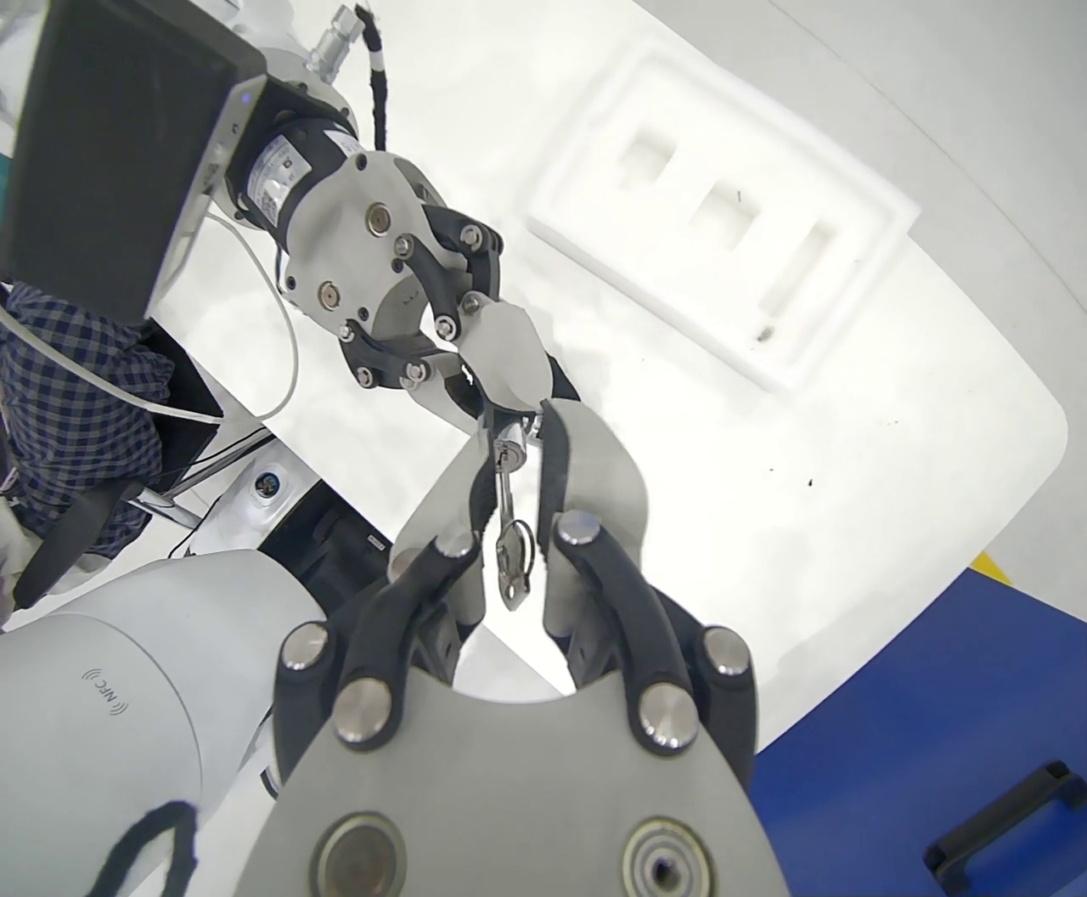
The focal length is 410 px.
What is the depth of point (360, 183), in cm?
15.0
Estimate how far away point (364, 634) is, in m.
0.07
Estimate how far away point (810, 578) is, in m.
0.42
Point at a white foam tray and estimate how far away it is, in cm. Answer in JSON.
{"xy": [722, 211], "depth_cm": 36.7}
